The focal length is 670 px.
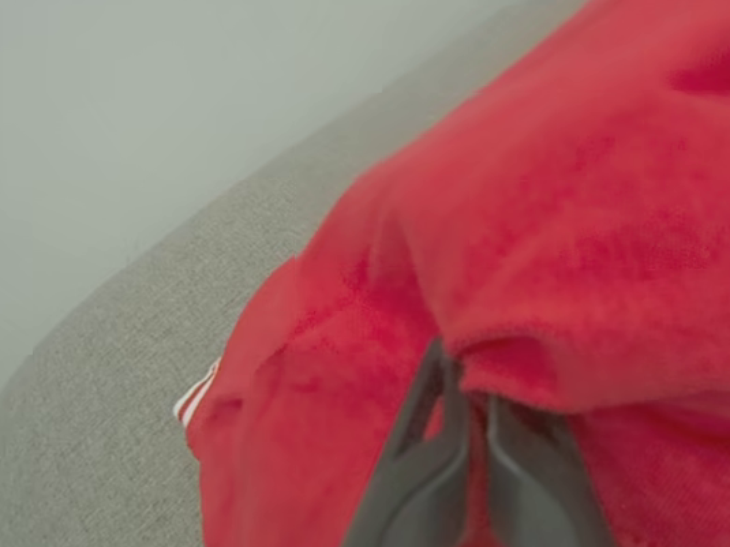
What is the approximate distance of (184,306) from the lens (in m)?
0.255

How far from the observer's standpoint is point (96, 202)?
1.477ft

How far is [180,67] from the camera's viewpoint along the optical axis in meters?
0.426

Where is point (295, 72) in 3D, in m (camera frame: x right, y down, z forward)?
(-0.047, -0.138, 0.467)

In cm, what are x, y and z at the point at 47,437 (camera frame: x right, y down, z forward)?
(-10.7, 5.6, 25.0)

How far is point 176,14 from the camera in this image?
407 millimetres

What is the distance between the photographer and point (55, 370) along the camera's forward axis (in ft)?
0.897

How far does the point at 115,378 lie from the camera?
0.810 feet

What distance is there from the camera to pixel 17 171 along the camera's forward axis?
41.4cm

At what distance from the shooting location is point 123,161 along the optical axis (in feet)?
1.455

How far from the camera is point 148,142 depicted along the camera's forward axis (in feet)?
1.457

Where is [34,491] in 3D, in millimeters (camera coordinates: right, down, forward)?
(-106, 70, 238)
